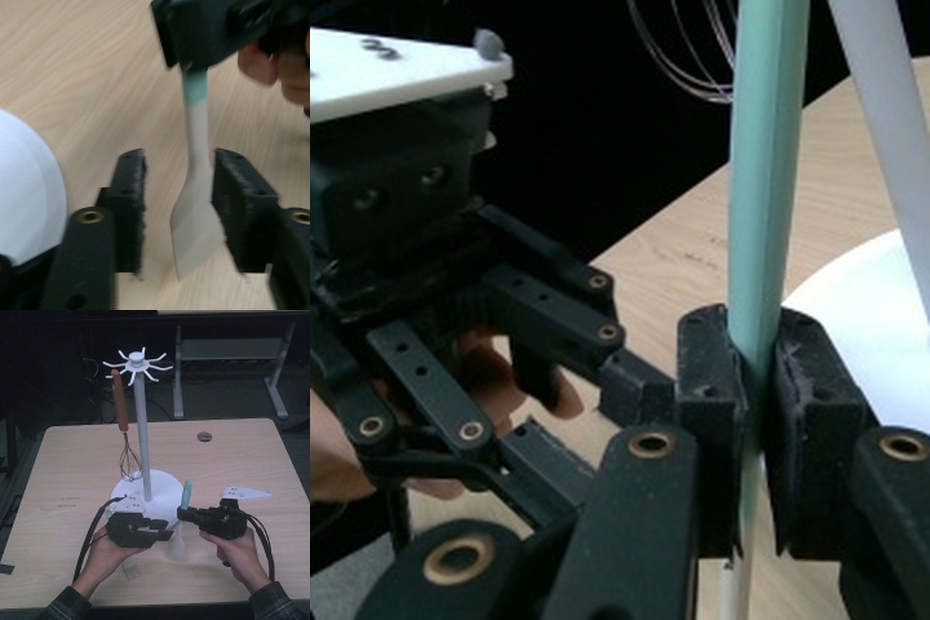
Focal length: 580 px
(1) Estimate the camera's range to the spot at pixel (550, 336). Round it.
Solution: 7 in
(2) Estimate the camera's range to the teal handle near (768, 150). Round it.
Solution: 3 in
(3) Estimate the camera's range to the spot at pixel (829, 195). Round it.
Solution: 17 in
(4) Estimate the camera's range to the spot at pixel (377, 43). Round it.
Solution: 7 in
(5) Estimate the camera's range to the spot at pixel (455, 422). Round it.
Solution: 6 in
(6) Estimate the camera's range to the spot at pixel (433, 266). Round it.
Solution: 7 in
(7) Distance of the spot at pixel (779, 81) from the lens? Round it.
Solution: 3 in
(8) distance camera the spot at pixel (750, 296)
Round it.
Solution: 3 in
